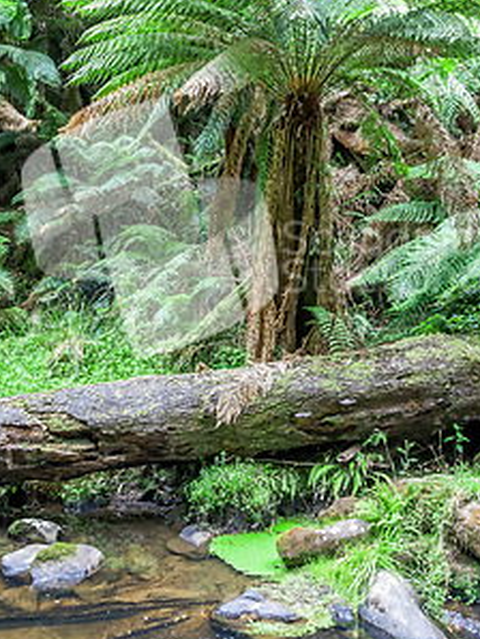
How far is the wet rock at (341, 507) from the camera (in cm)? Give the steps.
Edge pixels: (318, 515), (357, 504)
True size ≈ 21.1 cm
Size in the image = √((357 − 318)² + (515 − 504)²) = 41 px
Focal length ≈ 700 px
Distance from the camera = focal length × true size ÷ size in the image = 700 × 21.1 ÷ 41 = 360.2 cm
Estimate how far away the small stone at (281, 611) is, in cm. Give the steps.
Edge pixels: (256, 612), (301, 616)
True size ≈ 18.7 cm
Size in the image = √((301 − 256)² + (616 − 612)²) = 45 px
Distance from the camera = focal length × true size ÷ size in the image = 700 × 18.7 ÷ 45 = 290.9 cm
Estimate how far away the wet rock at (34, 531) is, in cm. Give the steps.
Edge pixels: (7, 530), (62, 532)
True size ≈ 28.7 cm
Size in the image = √((62 − 7)² + (532 − 530)²) = 55 px
Distance from the camera = focal length × true size ÷ size in the image = 700 × 28.7 ÷ 55 = 365.3 cm
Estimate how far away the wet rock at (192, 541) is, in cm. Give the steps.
Edge pixels: (168, 541), (207, 554)
True size ≈ 21.7 cm
Size in the image = √((207 − 168)² + (554 − 541)²) = 41 px
Distance from the camera = focal length × true size ÷ size in the image = 700 × 21.7 ÷ 41 = 370.5 cm
